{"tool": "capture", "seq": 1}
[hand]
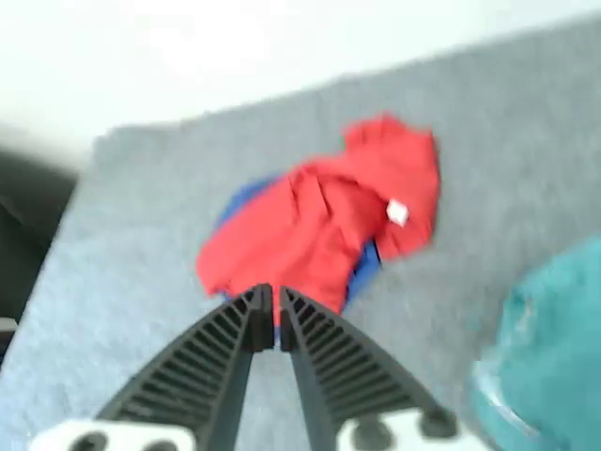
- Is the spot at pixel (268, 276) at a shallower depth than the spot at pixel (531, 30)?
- Yes
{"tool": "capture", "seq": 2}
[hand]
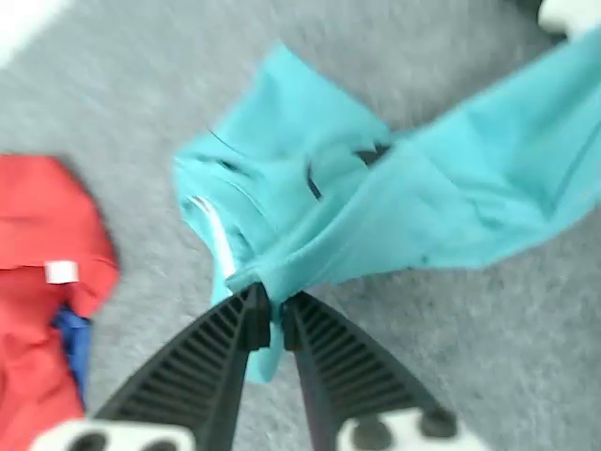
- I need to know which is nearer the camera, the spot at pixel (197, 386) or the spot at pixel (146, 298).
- The spot at pixel (197, 386)
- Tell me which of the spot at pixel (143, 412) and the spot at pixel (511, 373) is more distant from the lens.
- The spot at pixel (511, 373)
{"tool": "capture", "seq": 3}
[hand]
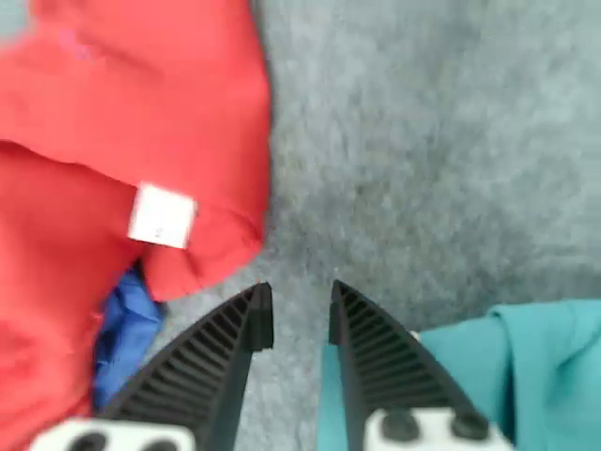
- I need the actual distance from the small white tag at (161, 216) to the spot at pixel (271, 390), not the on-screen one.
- 2.9 inches
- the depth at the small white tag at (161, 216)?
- 6.1 inches
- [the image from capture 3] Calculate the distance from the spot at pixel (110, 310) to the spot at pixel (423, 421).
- 4.8 inches
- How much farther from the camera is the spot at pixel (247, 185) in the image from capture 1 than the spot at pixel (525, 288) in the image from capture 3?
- 10.8 inches
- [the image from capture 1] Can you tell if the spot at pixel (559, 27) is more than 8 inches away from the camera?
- Yes
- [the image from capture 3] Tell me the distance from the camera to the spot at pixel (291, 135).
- 6.3 inches
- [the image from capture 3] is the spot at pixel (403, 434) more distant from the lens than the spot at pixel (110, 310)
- No
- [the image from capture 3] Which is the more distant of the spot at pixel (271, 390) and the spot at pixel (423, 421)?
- The spot at pixel (271, 390)
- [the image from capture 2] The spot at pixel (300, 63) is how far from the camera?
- 10.5 inches
